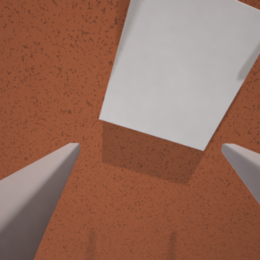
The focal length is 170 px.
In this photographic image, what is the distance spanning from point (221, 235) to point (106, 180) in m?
0.159

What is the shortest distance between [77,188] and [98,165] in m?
0.038

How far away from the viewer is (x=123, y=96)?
0.384ft

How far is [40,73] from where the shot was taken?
132 millimetres

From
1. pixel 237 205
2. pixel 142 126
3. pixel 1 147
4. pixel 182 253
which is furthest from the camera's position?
pixel 182 253

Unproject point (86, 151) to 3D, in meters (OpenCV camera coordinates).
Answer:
(-0.041, 0.020, 0.160)

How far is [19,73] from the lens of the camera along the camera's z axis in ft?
0.435

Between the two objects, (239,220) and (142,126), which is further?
(239,220)

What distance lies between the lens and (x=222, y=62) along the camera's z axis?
0.108 meters

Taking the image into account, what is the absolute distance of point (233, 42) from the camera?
0.339ft

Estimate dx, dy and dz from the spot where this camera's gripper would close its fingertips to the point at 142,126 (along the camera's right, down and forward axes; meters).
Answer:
(-0.002, -0.012, 0.031)

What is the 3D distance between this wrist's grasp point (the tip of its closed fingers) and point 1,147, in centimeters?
14.8

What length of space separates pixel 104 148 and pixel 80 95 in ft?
0.172

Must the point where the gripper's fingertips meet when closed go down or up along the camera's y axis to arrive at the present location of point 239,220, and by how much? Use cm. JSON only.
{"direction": "down", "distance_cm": 9.5}

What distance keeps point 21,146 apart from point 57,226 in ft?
0.360

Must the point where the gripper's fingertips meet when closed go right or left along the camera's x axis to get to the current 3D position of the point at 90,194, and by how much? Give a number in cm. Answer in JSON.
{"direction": "left", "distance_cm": 5.4}

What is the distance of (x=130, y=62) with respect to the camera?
10.8 centimetres

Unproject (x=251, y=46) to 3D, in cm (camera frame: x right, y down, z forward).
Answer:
(7.5, -5.1, 10.4)

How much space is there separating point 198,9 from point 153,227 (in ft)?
0.698

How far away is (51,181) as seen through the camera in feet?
0.203

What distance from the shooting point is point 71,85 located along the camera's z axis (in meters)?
0.136

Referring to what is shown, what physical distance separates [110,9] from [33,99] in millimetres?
92

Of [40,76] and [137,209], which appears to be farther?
[137,209]

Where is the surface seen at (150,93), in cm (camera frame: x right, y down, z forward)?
(1.4, -2.5, 11.6)

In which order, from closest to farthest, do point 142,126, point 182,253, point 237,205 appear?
point 142,126
point 237,205
point 182,253

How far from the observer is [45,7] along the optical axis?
0.115 metres
